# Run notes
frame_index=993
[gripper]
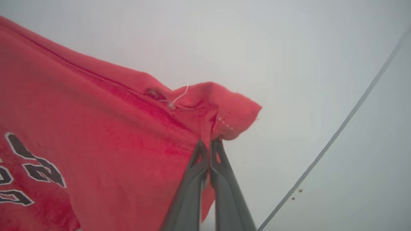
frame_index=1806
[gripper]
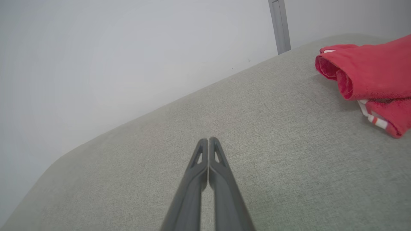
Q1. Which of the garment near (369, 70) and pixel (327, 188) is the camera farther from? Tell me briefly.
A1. The garment near (369, 70), I'd say.

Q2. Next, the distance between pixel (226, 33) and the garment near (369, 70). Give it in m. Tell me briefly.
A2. Best guess: 0.44 m.

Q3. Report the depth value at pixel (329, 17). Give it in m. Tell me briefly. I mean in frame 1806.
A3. Somewhere near 0.54 m.

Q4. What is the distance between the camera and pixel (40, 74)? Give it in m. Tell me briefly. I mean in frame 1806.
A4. About 0.55 m from the camera.

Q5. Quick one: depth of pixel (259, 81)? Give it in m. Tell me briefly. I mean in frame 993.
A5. It's about 0.41 m away.

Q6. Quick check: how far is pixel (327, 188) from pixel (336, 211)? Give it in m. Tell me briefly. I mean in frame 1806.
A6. Roughly 0.02 m in a straight line.

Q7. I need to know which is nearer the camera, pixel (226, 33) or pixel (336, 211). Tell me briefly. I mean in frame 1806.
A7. Going with pixel (336, 211).

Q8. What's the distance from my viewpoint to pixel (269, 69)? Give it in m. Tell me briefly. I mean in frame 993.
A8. Approximately 0.40 m.

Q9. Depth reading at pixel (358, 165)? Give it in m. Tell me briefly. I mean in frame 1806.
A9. Looks like 0.15 m.

